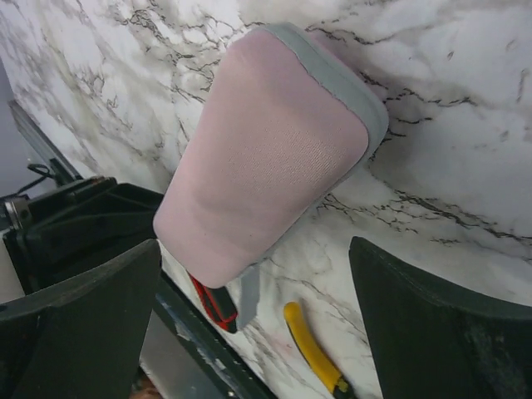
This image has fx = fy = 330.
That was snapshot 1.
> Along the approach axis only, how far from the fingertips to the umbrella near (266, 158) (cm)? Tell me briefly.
Still 1.9 cm.
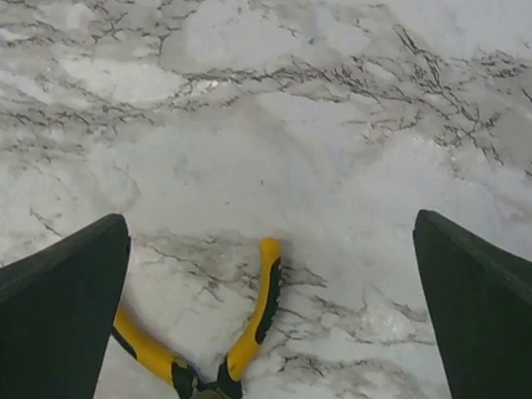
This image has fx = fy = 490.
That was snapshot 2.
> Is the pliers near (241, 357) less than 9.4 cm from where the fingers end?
no
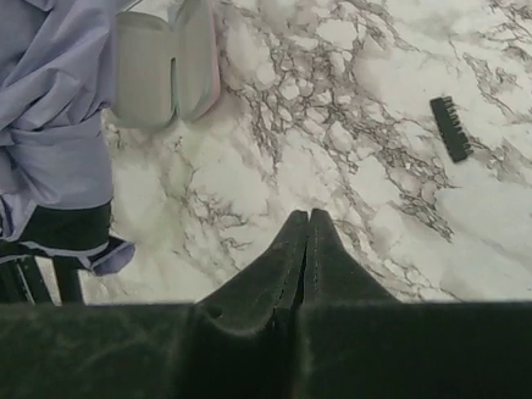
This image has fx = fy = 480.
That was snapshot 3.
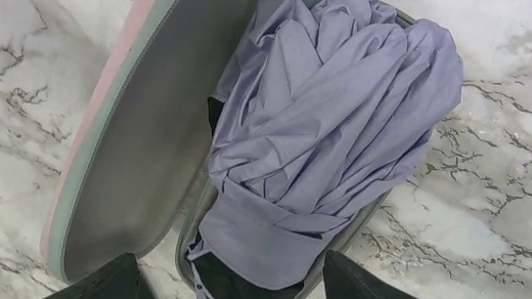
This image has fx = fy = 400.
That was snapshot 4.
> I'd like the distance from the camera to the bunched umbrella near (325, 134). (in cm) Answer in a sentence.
I'd estimate 14.6 cm.
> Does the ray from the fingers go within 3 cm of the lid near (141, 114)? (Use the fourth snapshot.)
no
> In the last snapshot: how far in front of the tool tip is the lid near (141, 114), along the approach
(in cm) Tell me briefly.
Approximately 4.9 cm.
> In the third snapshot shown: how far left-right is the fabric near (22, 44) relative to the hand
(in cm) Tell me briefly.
Best guess: 8.4 cm left.
